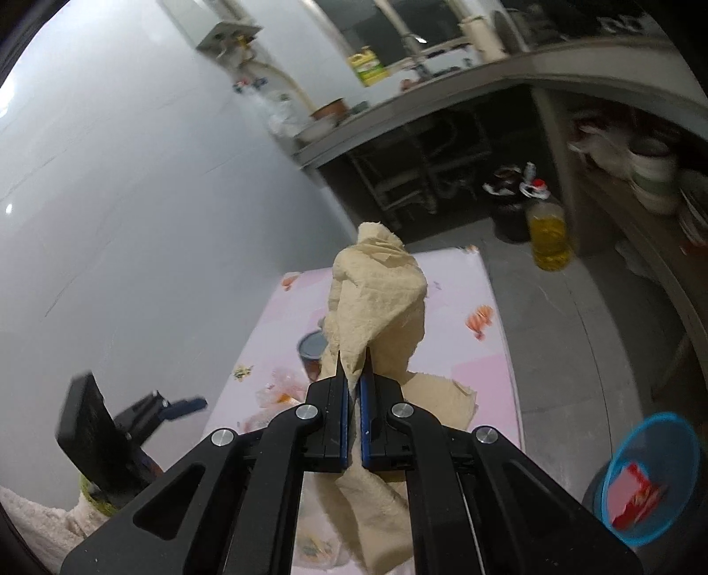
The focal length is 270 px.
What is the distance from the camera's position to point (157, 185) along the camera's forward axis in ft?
1.75

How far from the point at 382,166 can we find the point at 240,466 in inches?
64.78

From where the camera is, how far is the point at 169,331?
50.6 centimetres

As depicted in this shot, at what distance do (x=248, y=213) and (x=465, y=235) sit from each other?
3.530 feet

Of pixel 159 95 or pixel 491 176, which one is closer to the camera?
pixel 159 95

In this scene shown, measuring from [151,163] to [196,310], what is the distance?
0.42m

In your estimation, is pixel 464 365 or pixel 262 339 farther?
pixel 262 339

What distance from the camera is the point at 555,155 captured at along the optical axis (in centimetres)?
65.3

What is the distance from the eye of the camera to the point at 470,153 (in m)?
1.13

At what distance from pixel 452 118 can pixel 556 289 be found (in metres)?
0.88

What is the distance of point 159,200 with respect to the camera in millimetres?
537

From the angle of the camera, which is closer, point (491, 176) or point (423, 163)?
point (491, 176)

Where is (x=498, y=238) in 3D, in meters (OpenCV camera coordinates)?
(0.716, -0.256, 1.162)

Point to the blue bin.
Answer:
[651, 482]

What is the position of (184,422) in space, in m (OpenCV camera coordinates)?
(-0.363, 0.289, 0.462)

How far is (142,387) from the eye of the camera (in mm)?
412

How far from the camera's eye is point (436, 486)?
4.9cm

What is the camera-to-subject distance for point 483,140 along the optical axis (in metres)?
1.05
